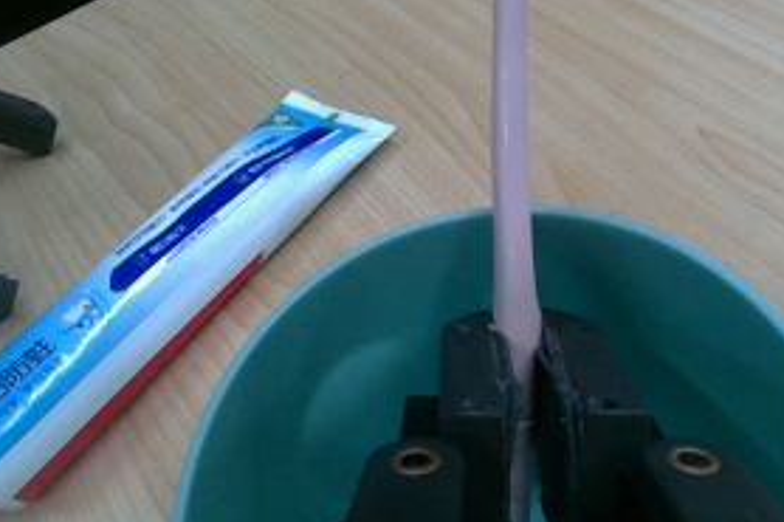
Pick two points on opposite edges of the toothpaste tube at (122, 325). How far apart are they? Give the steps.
Real size ~ 3.7 cm
Opposite edges: (83, 281), (160, 367)
Apparent size = sqrt((160 - 83)**2 + (367 - 281)**2) = 115 px
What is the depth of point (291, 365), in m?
0.101
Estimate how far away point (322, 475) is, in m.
0.104
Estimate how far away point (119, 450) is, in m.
0.202
